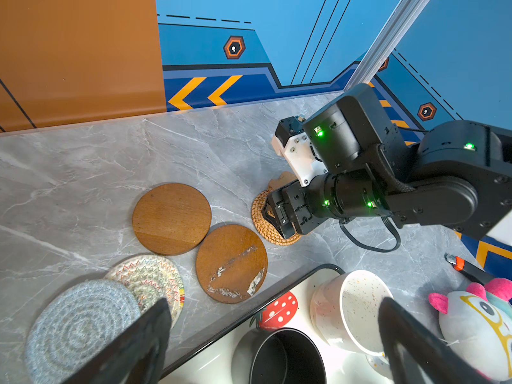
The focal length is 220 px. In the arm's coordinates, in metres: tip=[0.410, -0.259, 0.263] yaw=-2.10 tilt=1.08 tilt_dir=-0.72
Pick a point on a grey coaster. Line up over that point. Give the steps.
Grey coaster: pixel (90, 314)
Spot straight below the gripper: (212, 331)
Offset right in the image ≈ -0.140 m
Offset up in the image ≈ 0.014 m
Image right, in the arm's axes = (cos(yaw), sin(yaw)) = (cos(-2.10), sin(-2.10)) = (-0.505, -0.863)
Image up, in the arm's axes = (-sin(yaw), cos(yaw)) = (0.863, -0.505)
Move = offset right * image right + offset up * image up = -0.140 * (-0.505, -0.863) + 0.014 * (0.863, -0.505) = (0.083, 0.114) m
New position = tip + move = (0.410, -0.259) + (0.083, 0.114) = (0.493, -0.145) m
Distance to move = sqrt(0.083^2 + 0.114^2) = 0.141 m
Lined up to begin with (within 0.02 m)? 0.141 >= 0.02, so no
